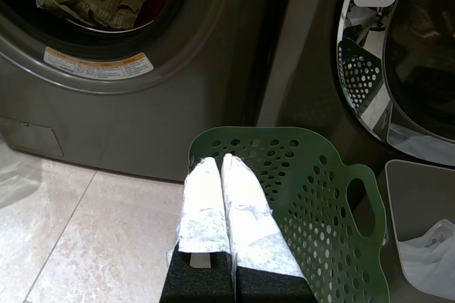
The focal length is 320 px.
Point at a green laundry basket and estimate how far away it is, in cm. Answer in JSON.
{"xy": [292, 158], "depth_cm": 69.1}
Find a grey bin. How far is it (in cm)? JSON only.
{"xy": [429, 194], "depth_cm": 64.8}
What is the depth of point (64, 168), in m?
0.970
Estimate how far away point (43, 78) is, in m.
0.709
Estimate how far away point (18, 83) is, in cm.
74.3
